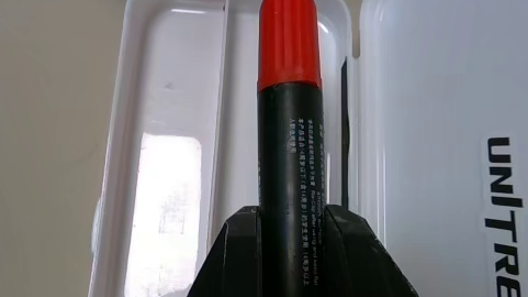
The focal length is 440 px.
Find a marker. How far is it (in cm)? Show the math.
Pixel: (291, 130)
Edge pixels: (260, 197), (325, 195)
Apparent size = √((325 − 260)² + (197 − 195)²) = 65 px
Real size ≈ 1.7 cm
Distance from the camera = focal length × real size ÷ apparent size = 440 × 1.7 ÷ 65 = 11.5 cm
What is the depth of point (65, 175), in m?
0.16
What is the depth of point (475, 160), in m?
0.12
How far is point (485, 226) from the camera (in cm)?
11.4
